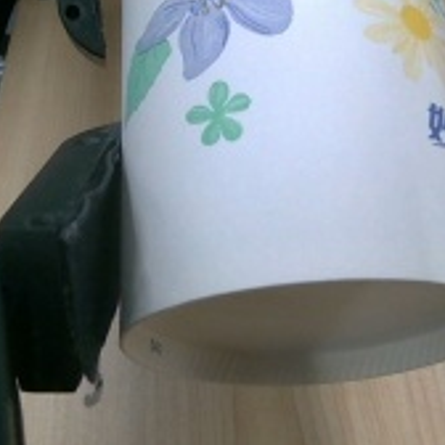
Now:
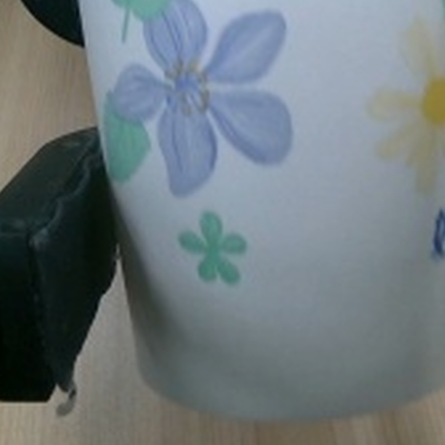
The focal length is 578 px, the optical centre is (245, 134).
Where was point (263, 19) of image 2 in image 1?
moved
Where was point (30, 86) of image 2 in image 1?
[44, 132]
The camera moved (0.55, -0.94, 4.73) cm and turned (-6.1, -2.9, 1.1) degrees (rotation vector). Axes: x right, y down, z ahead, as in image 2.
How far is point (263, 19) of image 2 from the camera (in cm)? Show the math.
In image 1: it moved, so can't triangulate
Depth: about 6.0 cm
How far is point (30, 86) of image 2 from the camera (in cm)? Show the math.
In image 1: (44, 132)
Lens distortion: small
Without the rotation = (44, 132) rotated by (6.1, 2.9, -1.1) degrees = (75, 74)
Disparity in x = 75 - 30 = 45 px
Pixels from centre = 75 - 245 = -170 px
Depth = (focal length * move right - pixels from centre * move ahead) / disparity = (578 * 0.55 - (-170) * 4.73) / 45 = (317.9 - (-804.1)) / 45 = 1122 / 45 = 24.9 cm
